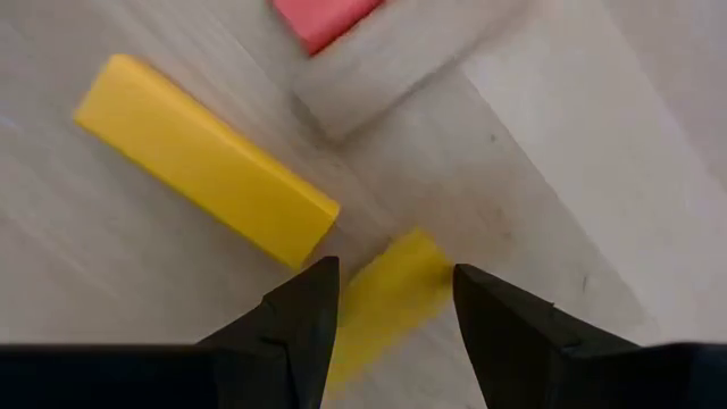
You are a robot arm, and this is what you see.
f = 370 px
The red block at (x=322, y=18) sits 3.0 inches from the gripper's fingertips.
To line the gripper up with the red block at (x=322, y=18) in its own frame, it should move 0.9 inches to the left and 2.7 inches up.
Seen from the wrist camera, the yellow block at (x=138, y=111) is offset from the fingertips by 3.0 inches to the left.
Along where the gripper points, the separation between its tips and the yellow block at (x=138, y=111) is 0.6 inches.
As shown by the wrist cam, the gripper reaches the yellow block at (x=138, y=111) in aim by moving up.
